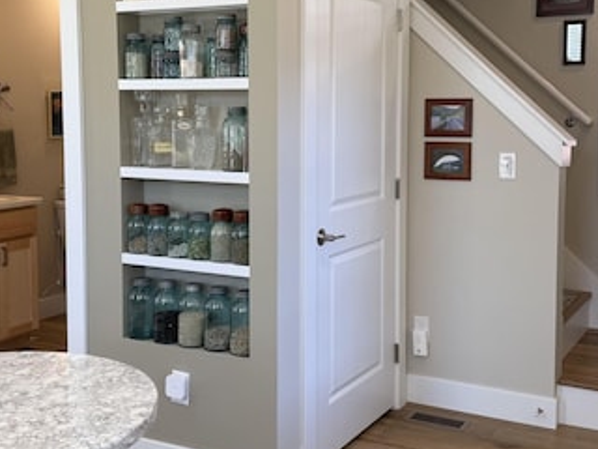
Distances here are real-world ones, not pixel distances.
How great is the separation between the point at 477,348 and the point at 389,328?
406 mm

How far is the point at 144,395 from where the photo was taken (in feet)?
4.76

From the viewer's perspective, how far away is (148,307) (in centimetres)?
319

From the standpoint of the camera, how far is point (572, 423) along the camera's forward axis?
142 inches

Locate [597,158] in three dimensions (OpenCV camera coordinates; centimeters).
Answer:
(162, -36, 437)

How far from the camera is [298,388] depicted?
300cm

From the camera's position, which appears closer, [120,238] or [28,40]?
[120,238]

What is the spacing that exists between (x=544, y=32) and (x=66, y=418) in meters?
3.78

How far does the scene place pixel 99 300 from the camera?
10.5 feet

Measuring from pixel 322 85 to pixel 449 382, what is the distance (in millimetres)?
1589

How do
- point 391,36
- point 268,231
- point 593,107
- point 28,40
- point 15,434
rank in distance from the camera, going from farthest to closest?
1. point 28,40
2. point 593,107
3. point 391,36
4. point 268,231
5. point 15,434

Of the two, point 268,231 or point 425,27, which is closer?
point 268,231

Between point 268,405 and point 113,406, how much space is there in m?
1.57

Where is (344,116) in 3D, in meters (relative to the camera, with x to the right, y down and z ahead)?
(0.18, -0.43, 3.19)

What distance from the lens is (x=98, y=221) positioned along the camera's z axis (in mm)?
3159

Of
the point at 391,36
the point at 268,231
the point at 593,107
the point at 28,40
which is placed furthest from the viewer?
the point at 28,40

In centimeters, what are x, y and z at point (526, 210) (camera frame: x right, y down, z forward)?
(99, -6, 352)

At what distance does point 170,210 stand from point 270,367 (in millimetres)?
722

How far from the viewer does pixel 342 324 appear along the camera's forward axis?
3.30m

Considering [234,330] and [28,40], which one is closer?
[234,330]

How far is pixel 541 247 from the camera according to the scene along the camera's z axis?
11.5 feet

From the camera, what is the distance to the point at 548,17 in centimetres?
438

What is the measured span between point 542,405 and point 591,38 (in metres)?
1.99
